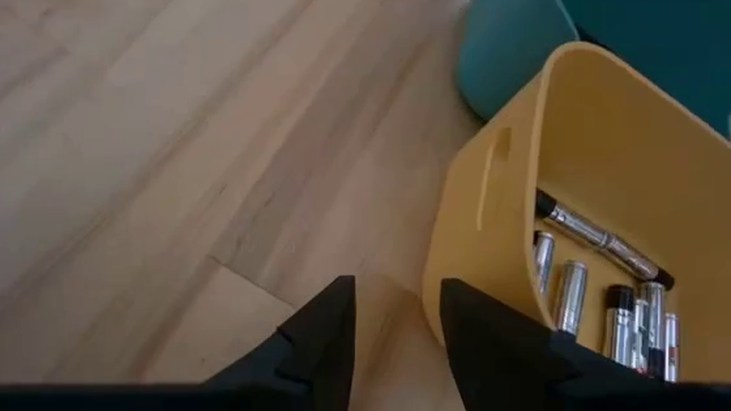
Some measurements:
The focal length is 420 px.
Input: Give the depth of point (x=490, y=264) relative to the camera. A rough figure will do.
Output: About 10cm
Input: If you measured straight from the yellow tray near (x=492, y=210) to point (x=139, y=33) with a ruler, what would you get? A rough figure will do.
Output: About 12cm
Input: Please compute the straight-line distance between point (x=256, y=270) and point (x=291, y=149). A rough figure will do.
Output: About 4cm
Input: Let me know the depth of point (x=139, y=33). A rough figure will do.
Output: About 13cm
